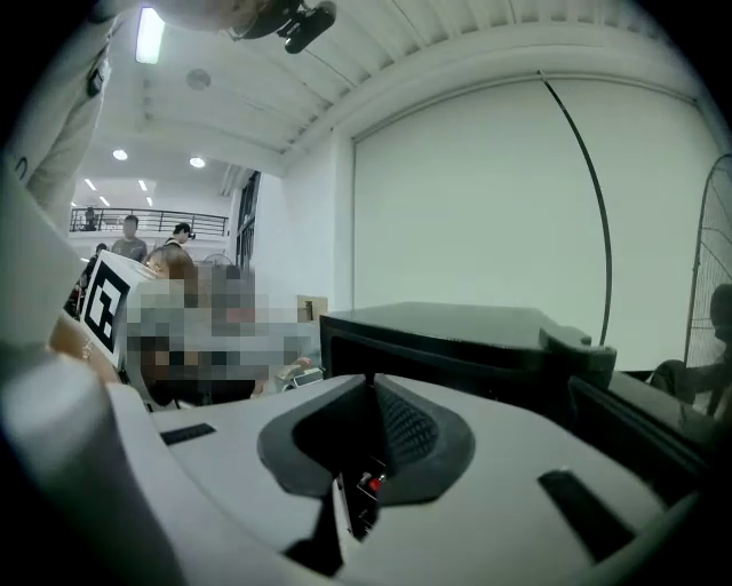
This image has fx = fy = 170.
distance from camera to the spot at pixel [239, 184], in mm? 4636 millimetres.
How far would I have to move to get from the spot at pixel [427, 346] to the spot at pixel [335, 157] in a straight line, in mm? 1723 millimetres.
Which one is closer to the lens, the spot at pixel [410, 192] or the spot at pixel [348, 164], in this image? The spot at pixel [410, 192].
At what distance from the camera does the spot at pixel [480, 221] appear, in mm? 867 millimetres.
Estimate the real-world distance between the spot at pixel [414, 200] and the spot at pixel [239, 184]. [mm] 6702 millimetres.
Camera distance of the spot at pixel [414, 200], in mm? 1115 millimetres.
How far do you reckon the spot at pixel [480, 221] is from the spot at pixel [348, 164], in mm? 1260 millimetres.
